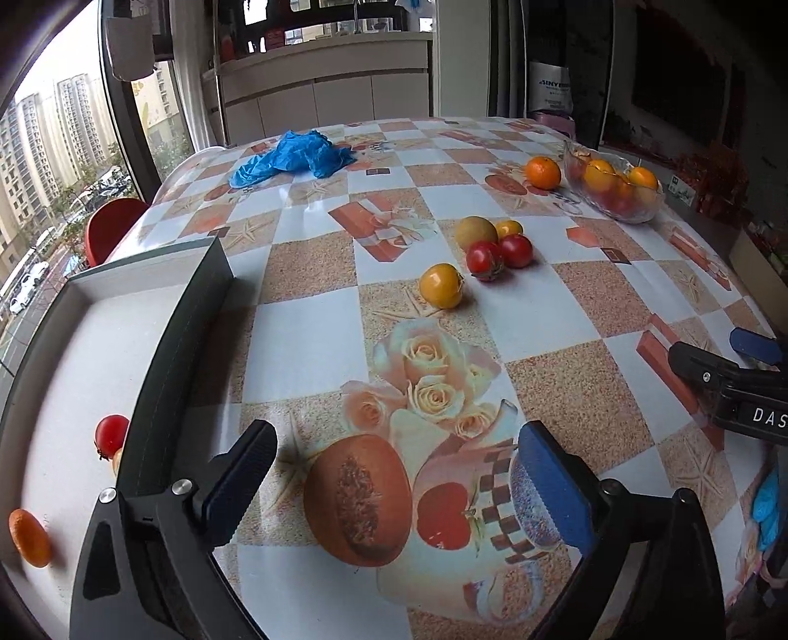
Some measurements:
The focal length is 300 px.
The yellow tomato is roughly 2.4 cm across.
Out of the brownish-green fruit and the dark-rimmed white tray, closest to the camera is the dark-rimmed white tray.
